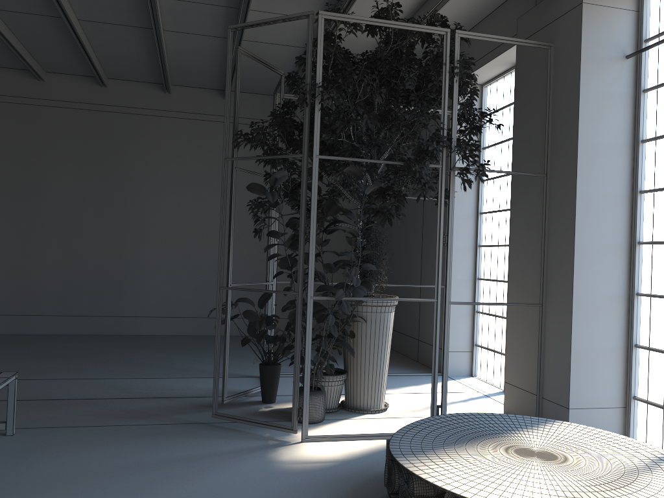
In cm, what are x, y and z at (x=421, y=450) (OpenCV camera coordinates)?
(52, 116, 332)

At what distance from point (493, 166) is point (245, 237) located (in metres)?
4.77

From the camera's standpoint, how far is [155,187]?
987cm

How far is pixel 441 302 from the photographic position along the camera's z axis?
7565 mm

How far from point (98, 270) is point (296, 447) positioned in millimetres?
6517

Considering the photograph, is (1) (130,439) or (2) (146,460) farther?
(1) (130,439)

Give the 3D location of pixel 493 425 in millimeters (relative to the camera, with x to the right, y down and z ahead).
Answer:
(1089, 1185, 3870)

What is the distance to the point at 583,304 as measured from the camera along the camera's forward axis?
15.3ft

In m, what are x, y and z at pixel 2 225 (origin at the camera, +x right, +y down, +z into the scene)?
(-5.34, -0.37, 9.32)

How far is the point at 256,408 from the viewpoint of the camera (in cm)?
546

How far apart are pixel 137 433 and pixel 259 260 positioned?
586cm

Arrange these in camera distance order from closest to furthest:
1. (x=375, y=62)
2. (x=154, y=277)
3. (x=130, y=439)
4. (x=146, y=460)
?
(x=146, y=460) → (x=130, y=439) → (x=375, y=62) → (x=154, y=277)

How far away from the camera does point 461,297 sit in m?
7.37

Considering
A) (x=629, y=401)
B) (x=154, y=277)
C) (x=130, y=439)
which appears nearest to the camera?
(x=130, y=439)

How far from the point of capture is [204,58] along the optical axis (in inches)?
334

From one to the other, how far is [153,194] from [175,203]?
0.39 m

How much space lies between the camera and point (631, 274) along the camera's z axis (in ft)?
15.6

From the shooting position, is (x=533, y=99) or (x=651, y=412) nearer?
(x=651, y=412)

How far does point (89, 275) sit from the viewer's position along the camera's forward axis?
962 cm

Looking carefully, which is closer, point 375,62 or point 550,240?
point 550,240

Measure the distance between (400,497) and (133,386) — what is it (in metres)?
3.86

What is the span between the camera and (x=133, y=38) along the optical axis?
7.83 meters

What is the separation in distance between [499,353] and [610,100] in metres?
3.21
